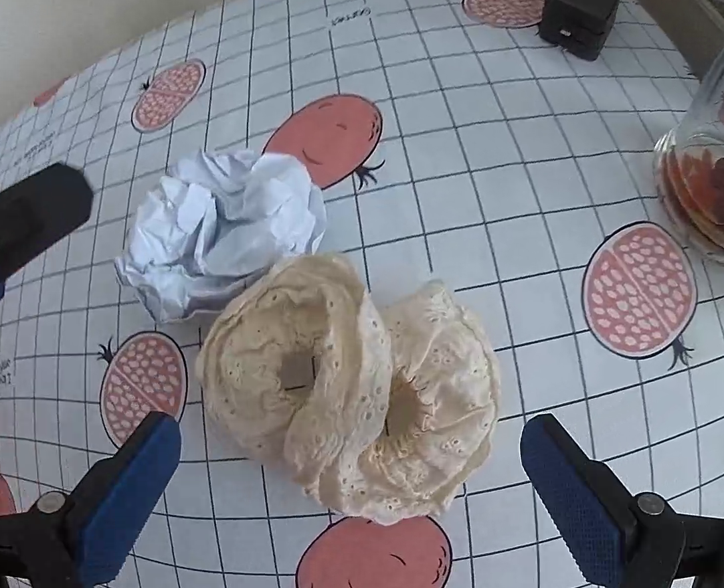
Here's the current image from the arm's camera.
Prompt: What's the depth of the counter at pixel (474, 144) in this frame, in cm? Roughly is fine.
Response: approx. 20 cm

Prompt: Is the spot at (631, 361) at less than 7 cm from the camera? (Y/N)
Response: N

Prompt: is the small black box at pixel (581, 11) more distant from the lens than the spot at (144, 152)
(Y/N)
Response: N

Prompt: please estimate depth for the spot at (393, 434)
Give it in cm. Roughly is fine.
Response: approx. 14 cm

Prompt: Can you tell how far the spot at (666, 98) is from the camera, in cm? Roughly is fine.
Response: approx. 19 cm

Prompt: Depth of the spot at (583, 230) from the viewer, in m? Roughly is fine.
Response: approx. 0.18 m

